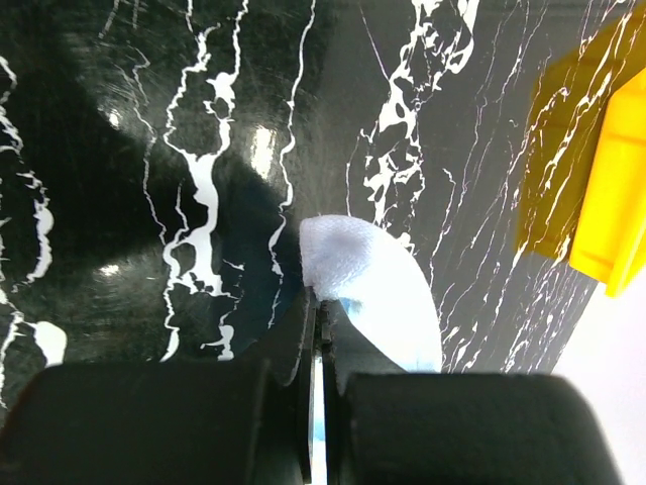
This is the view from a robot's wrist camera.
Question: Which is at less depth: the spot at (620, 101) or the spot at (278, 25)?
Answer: the spot at (278, 25)

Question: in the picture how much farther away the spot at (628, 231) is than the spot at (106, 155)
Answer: 10.5 in

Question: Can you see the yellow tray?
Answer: yep

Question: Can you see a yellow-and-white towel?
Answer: nope

